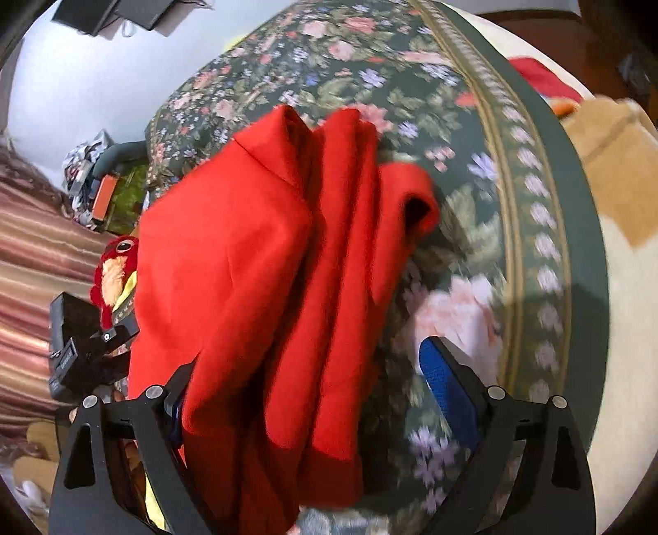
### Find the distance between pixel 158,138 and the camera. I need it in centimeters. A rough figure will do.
45 centimeters

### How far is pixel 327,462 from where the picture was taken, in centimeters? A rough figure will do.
8 centimeters

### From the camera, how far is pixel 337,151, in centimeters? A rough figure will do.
12 centimeters

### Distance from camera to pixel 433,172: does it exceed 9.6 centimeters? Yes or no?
yes

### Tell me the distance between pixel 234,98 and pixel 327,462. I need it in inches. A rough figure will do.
21 inches

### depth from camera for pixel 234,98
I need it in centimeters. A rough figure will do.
39 centimeters

